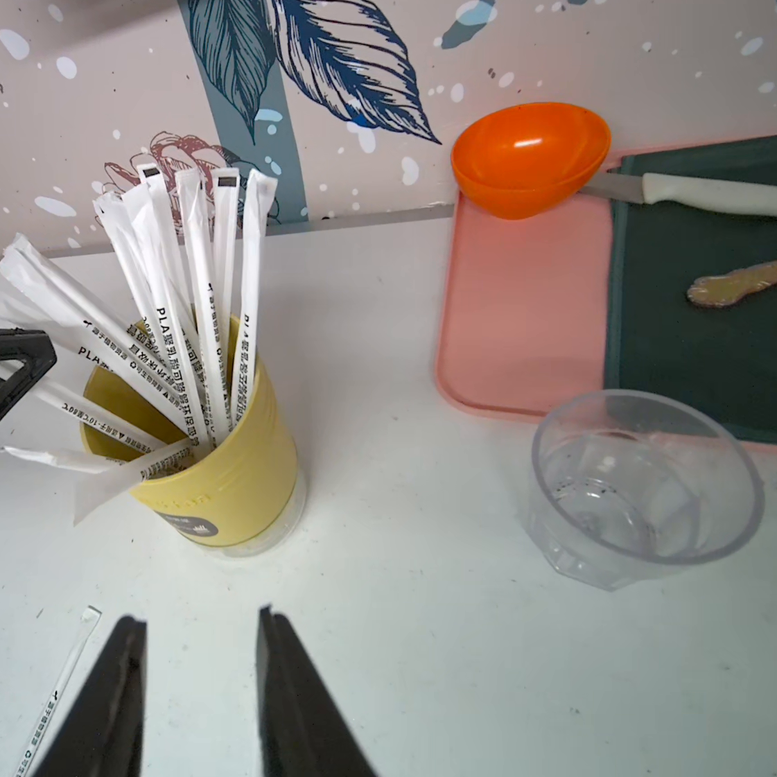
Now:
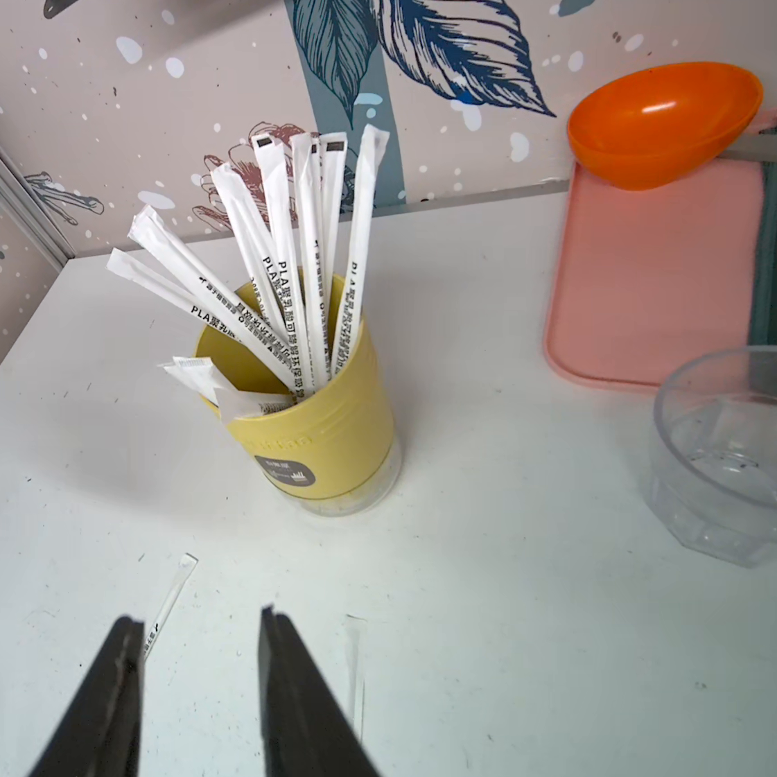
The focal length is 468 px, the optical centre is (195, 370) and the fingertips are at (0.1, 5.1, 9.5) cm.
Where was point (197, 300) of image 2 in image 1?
[84, 342]
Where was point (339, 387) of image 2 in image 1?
[237, 445]
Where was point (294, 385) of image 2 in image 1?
[188, 431]
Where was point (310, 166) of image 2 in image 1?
[199, 205]
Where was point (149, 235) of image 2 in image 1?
[20, 273]
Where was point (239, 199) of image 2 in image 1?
[128, 233]
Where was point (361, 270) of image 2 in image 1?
[253, 319]
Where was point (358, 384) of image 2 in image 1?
[255, 438]
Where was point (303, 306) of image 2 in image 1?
[199, 351]
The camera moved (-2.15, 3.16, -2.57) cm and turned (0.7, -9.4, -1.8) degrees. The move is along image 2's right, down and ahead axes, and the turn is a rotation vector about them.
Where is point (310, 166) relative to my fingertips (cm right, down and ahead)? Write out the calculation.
Same point in image 1: (199, 205)
Lens distortion: small, but non-square pixels can throw off triangulation
Estimated depth ≈ 27.4 cm
Right of the camera ≈ 6.8 cm
Down from the camera ≈ -11.2 cm
From the fingertips = (right, down, depth) − fingertips = (6.8, -11.2, 27.4) − (0.1, 5.1, 9.5) = (6.7, -16.3, 17.9) cm
Between the fingers? no
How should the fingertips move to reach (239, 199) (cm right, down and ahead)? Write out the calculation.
Same point in image 1: (128, 233)
Lens distortion: small, but non-square pixels can throw off triangulation
Estimated depth ≈ 31.1 cm
Right of the camera ≈ 2.9 cm
Down from the camera ≈ -10.6 cm
From the fingertips = (right, down, depth) − fingertips = (2.9, -10.6, 31.1) − (0.1, 5.1, 9.5) = (2.8, -15.7, 21.6) cm
Between the fingers? no
